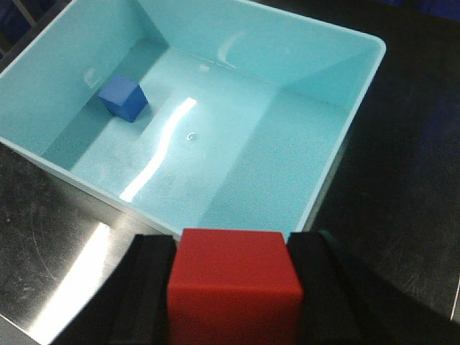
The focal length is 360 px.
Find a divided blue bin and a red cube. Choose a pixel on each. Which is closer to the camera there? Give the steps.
Divided blue bin: at (254, 88), depth ≈ 43.0 cm
Red cube: at (235, 292), depth ≈ 8.7 cm
Depths: 8.7 < 43.0
Closer to the camera: red cube
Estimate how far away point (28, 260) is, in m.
0.354
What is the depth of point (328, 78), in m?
0.378
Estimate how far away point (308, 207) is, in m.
0.247
